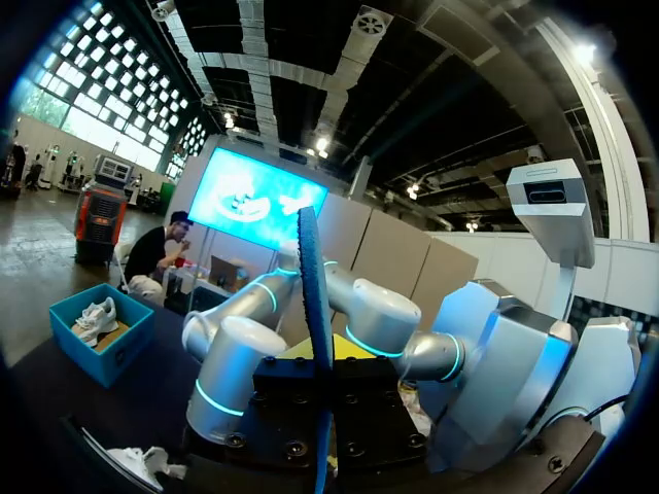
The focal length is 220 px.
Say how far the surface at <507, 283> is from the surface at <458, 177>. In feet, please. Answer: 15.2 ft.
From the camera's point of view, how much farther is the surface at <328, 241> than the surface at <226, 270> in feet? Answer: 1.6 ft.
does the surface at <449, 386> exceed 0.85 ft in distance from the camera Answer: Yep.
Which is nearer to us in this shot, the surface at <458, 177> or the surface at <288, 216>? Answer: The surface at <288, 216>.
